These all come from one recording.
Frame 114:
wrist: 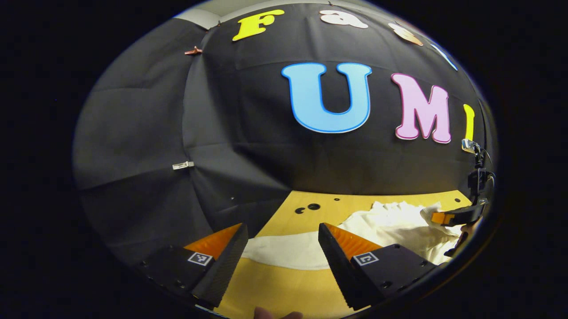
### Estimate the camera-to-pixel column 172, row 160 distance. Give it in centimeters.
Approx. 47.9 cm

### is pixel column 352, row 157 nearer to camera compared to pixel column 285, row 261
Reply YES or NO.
NO

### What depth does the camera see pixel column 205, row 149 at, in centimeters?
Approx. 59.6 cm

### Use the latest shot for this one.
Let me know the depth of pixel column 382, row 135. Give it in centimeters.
Approx. 44.4 cm

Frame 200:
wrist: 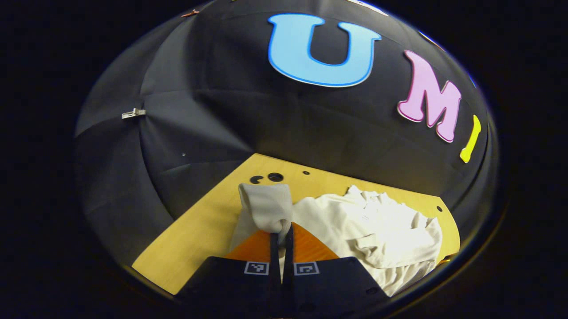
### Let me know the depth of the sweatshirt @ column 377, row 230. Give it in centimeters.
Approx. 28.3 cm

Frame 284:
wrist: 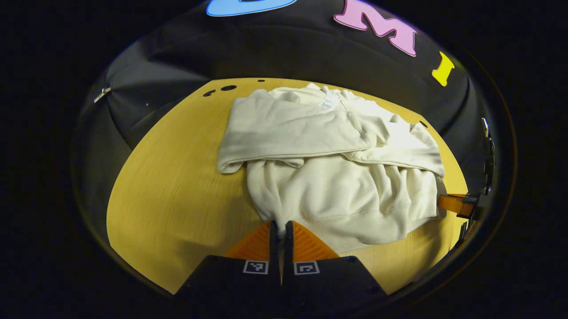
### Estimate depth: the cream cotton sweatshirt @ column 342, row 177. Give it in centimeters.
Approx. 17.9 cm

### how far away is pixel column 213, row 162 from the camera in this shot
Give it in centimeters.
Approx. 20.5 cm

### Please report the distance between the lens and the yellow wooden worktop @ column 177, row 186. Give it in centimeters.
Approx. 17.3 cm

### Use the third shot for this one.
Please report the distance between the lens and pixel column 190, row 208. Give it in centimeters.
Approx. 15.3 cm

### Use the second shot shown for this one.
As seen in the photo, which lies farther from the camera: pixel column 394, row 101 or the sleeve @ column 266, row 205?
Pixel column 394, row 101

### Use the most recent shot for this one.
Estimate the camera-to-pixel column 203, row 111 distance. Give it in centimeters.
Approx. 30.8 cm

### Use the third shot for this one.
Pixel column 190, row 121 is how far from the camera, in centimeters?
Approx. 27.7 cm

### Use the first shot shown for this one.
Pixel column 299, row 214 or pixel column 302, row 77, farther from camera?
Pixel column 299, row 214

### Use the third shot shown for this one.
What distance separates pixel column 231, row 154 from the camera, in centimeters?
Approx. 18.9 cm

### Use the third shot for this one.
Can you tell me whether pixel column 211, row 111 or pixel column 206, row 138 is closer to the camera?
Pixel column 206, row 138

